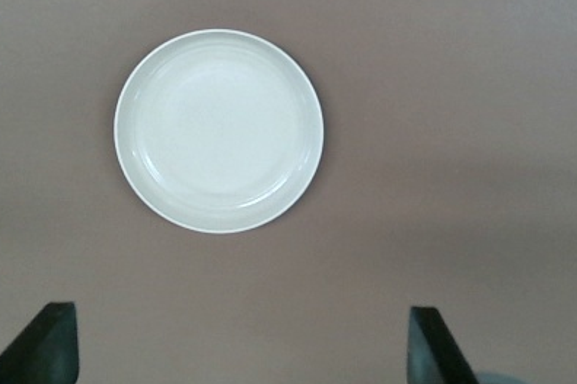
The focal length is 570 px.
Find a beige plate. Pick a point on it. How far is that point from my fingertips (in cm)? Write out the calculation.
Where the fingertips would meet: at (247, 319), depth ≈ 16.4 cm
Beige plate: at (217, 130), depth ≈ 55.4 cm
Ahead = object depth − fingertip depth = 55.4 − 16.4 = 39.0 cm
Right of the fingertips ≈ -5.5 cm
Down from the fingertips ≈ -4.4 cm
Total distance = √(ahead² + right² + down²) = √(39.0² + (-5.5)² + (-4.4)²) = 39.6 cm
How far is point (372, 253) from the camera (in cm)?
58.1
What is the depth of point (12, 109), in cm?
55.1
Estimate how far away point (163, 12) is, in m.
0.539
